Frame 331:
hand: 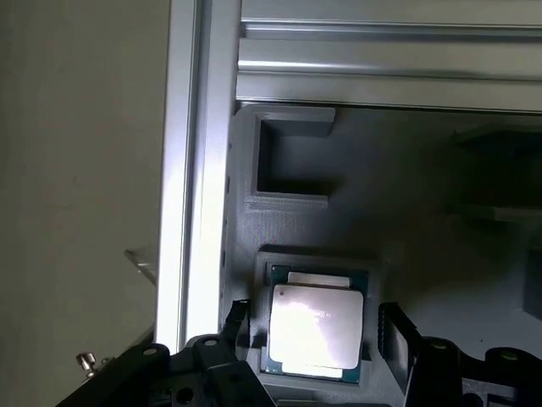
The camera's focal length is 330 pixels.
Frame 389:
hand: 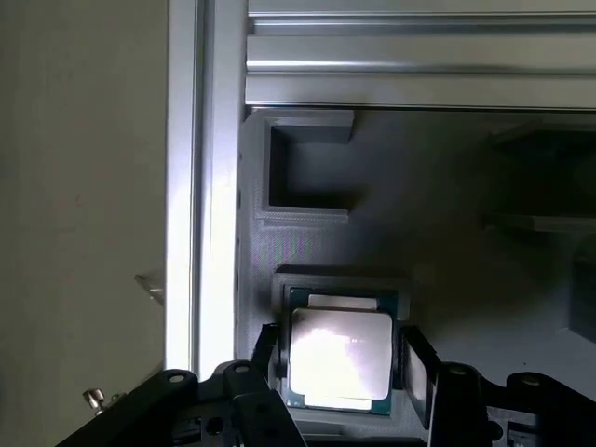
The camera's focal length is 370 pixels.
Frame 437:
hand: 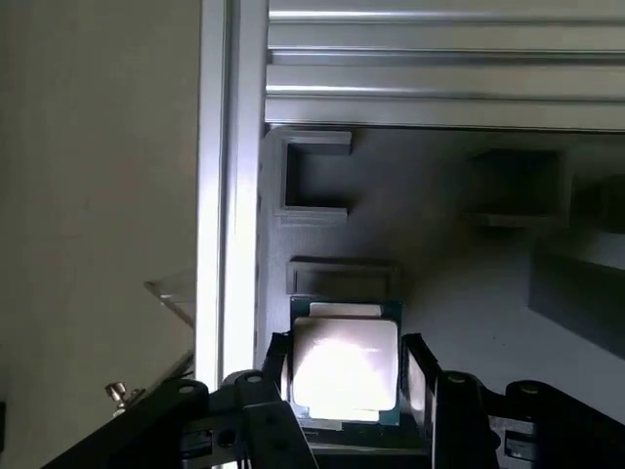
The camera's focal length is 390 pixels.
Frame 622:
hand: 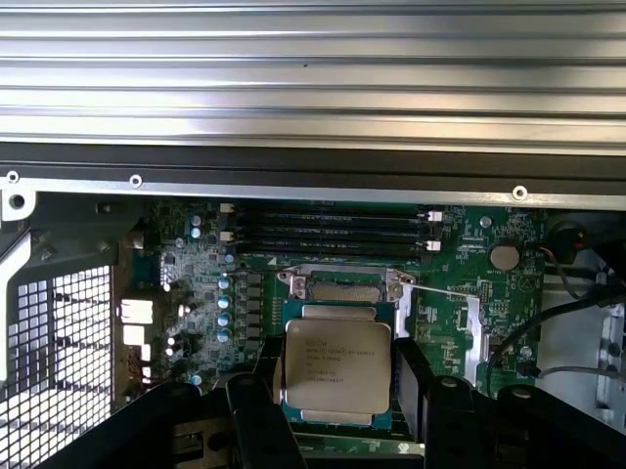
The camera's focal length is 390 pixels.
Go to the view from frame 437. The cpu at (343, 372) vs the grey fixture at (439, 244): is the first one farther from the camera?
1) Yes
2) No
2) No
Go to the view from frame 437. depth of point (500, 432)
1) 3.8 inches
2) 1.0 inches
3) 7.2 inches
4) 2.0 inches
1) 3.8 inches
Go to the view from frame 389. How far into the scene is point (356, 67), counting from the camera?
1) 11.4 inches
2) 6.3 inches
2) 6.3 inches
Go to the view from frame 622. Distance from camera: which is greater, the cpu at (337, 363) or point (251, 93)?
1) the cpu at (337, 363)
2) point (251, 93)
2) point (251, 93)
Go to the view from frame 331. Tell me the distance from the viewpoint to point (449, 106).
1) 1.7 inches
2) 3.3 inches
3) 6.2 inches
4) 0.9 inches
3) 6.2 inches
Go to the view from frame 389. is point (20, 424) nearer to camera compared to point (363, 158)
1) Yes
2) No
2) No
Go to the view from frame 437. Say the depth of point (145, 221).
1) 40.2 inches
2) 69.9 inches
1) 40.2 inches
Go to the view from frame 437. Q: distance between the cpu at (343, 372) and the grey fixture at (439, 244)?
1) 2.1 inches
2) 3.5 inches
2) 3.5 inches
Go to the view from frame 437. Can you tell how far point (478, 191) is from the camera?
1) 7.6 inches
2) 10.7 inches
1) 7.6 inches
